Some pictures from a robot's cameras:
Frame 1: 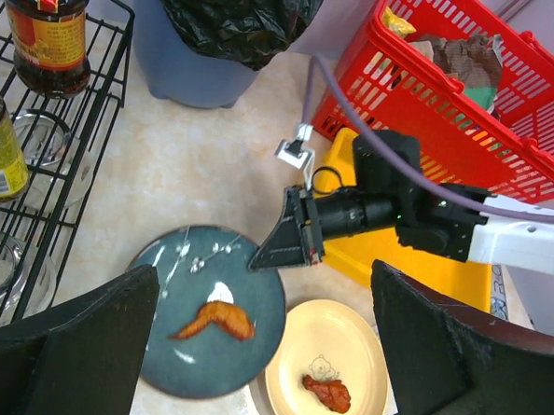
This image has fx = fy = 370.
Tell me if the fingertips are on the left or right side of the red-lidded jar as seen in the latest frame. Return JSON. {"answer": "right"}
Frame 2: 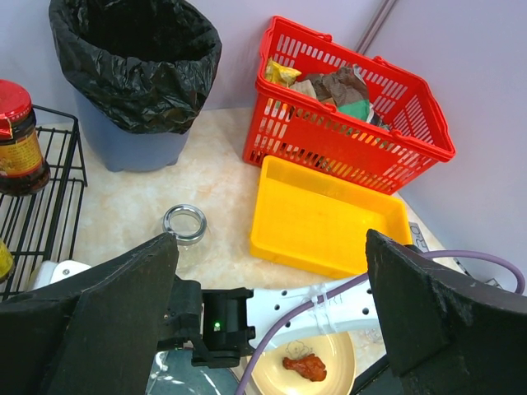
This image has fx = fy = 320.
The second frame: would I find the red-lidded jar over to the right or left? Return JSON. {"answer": "left"}
